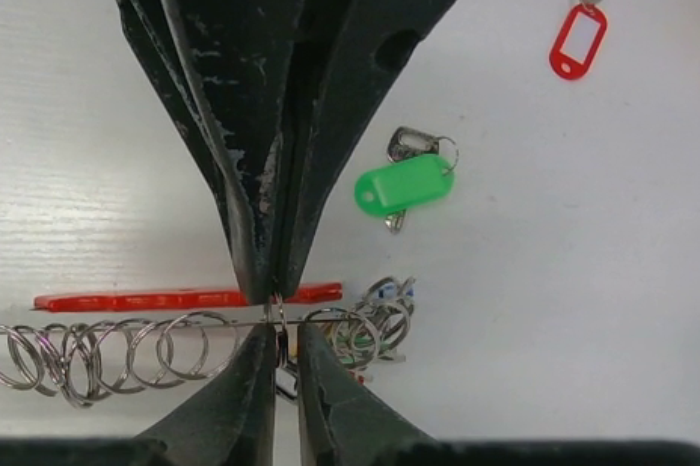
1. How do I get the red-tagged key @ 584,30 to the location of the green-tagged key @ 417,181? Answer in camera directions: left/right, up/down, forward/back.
101 mm to the left; 89 mm down; 47 mm back
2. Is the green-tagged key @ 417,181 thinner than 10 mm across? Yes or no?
No
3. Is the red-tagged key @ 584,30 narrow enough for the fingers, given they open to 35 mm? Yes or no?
Yes
